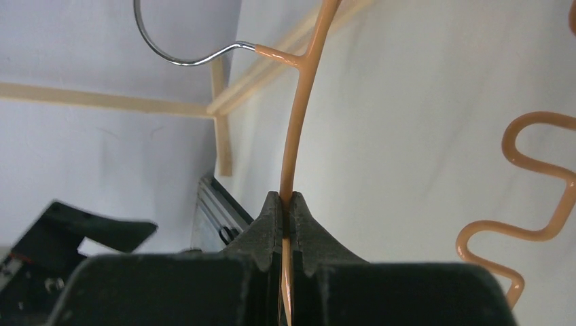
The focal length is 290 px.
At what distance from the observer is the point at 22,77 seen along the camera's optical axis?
48.9cm

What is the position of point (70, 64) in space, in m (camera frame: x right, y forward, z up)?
(-0.393, 0.518, 0.176)

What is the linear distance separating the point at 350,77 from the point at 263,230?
29.4 centimetres

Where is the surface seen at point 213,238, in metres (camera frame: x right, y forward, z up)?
(-0.175, 0.664, -0.170)

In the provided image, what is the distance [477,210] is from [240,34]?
1.664 ft

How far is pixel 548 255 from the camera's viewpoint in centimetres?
20.2

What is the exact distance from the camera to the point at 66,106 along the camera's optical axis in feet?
1.762

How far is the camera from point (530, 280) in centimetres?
21.1

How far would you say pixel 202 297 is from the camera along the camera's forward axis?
0.100ft

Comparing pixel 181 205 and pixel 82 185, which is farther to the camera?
pixel 181 205

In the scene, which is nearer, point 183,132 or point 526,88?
point 526,88

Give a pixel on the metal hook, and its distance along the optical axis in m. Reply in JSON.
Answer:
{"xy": [185, 62], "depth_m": 0.622}

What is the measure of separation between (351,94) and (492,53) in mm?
146

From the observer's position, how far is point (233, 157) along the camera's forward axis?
1.957 ft

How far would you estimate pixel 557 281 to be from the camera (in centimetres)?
19.9

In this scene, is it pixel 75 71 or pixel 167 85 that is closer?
pixel 75 71

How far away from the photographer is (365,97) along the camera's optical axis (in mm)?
330

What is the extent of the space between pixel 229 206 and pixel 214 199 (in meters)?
0.064
